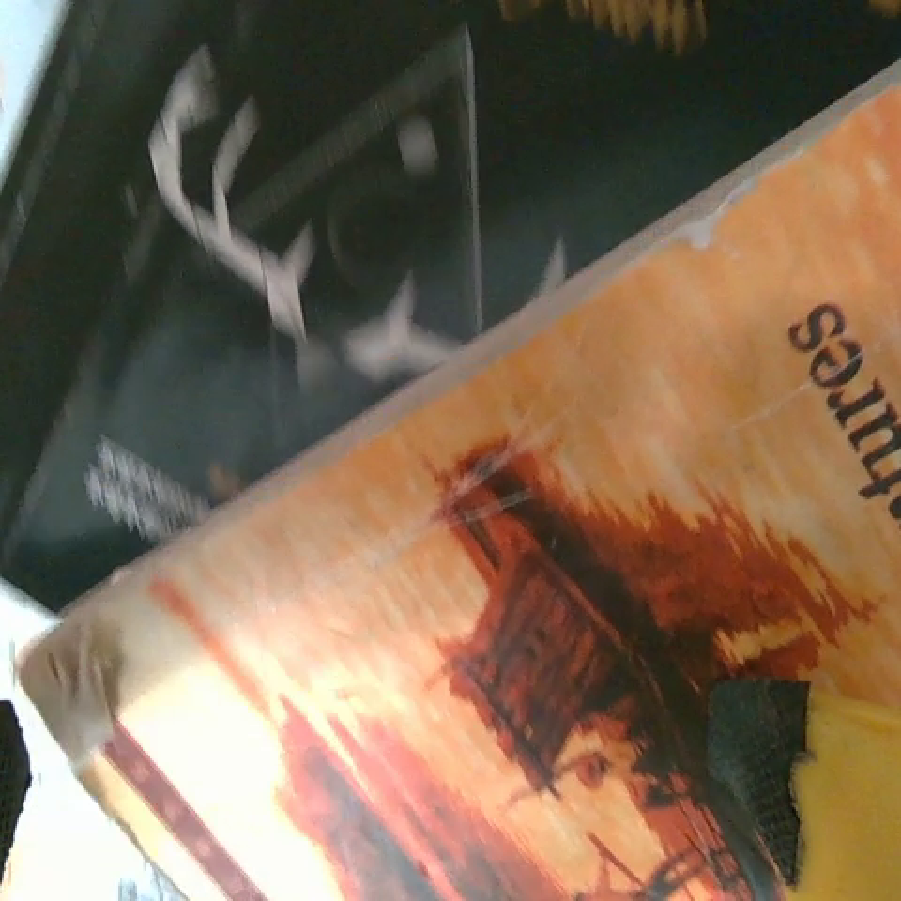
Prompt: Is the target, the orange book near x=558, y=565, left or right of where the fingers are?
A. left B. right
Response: B

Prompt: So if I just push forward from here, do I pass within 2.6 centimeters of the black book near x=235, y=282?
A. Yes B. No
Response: B

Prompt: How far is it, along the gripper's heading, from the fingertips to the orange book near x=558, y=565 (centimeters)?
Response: 0.9 centimeters

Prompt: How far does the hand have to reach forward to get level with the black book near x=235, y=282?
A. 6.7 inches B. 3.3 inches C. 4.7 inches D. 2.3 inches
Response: D

